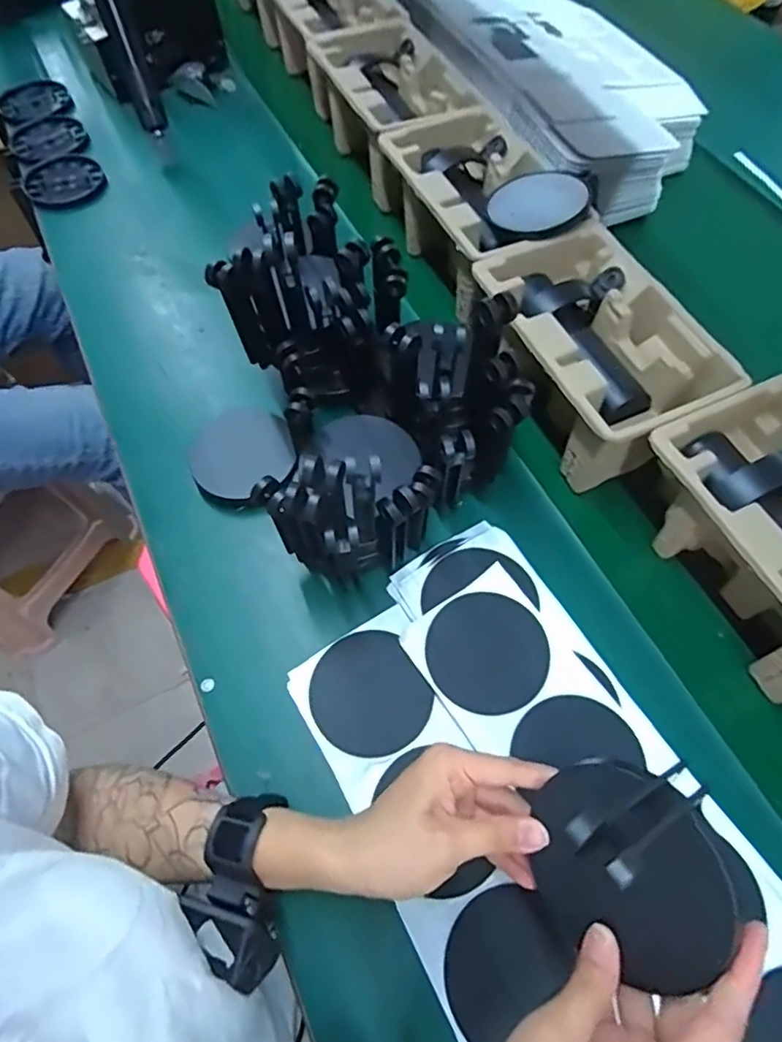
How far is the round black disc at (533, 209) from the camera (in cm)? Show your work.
Opposite edges: (485, 210), (593, 201)
Real span ≈ 10.7 cm
Span in pixels = √((593 - 485)² + (210 - 201)²) = 108 px
Focal length ≈ 580 px
Depth = focal length × real span / span in pixels = 580 × 10.7 / 108 = 57.5 cm
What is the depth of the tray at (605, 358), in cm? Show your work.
Opposite edges: (523, 243), (629, 472)
Real span ≈ 23.8 cm
Span in pixels = √((629 - 523)² + (472 - 243)²) = 252 px
Depth = focal length × real span / span in pixels = 580 × 23.8 / 252 = 54.8 cm
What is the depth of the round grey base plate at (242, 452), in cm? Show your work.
Opposite edges: (189, 459), (296, 458)
Real span ≈ 9.9 cm
Span in pixels = √((296 - 189)² + (459 - 458)²) = 107 px
Depth = focal length × real span / span in pixels = 580 × 9.9 / 107 = 53.7 cm
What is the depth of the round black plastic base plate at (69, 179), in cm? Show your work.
Opposite edges: (26, 194), (104, 172)
Real span ≈ 10.5 cm
Span in pixels = √((104 - 26)² + (194 - 172)²) = 81 px
Depth = focal length × real span / span in pixels = 580 × 10.5 / 81 = 75.2 cm
